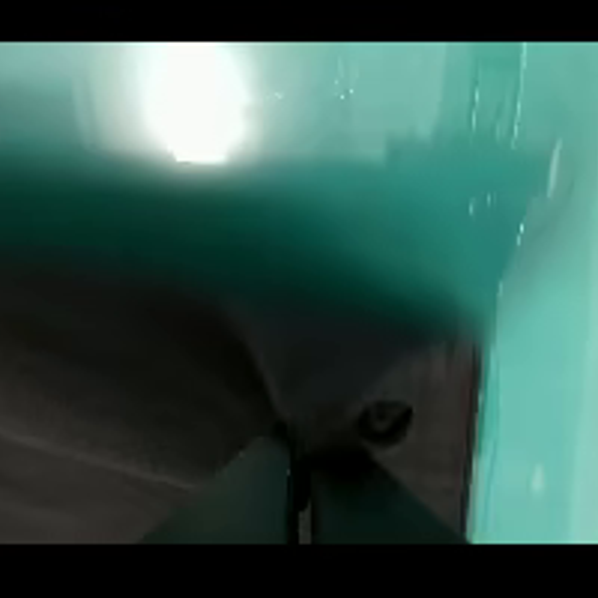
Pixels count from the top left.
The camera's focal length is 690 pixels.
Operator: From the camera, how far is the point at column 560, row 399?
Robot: It's about 0.342 m away.
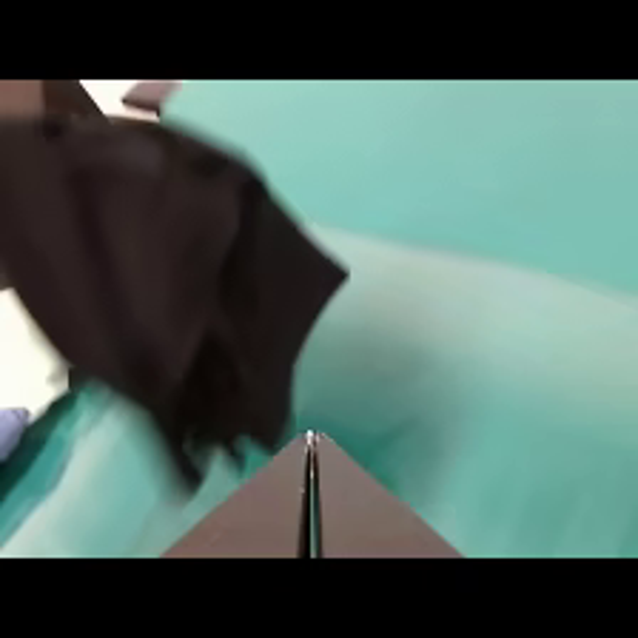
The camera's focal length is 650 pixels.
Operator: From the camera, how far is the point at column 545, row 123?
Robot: It's about 0.720 m away.
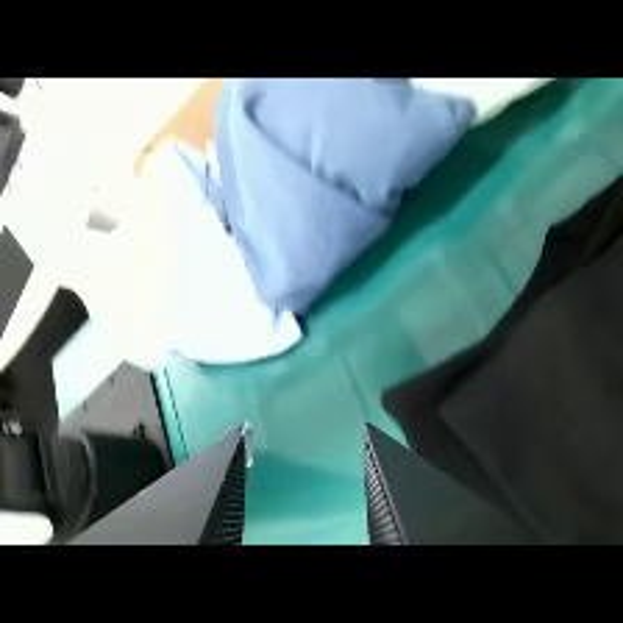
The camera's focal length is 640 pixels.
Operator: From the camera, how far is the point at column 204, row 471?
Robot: It's about 0.134 m away.
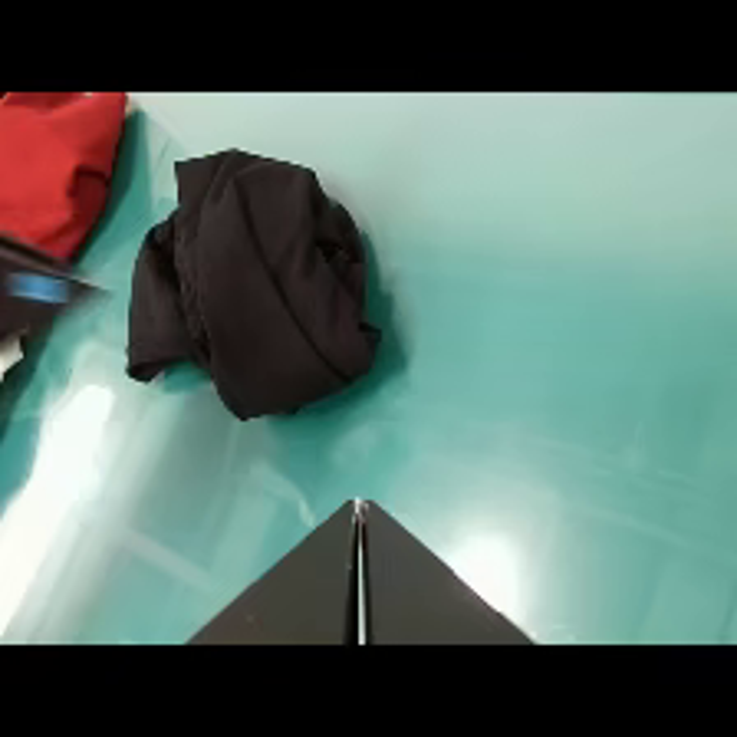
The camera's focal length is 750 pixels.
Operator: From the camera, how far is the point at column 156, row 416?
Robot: It's about 0.608 m away.
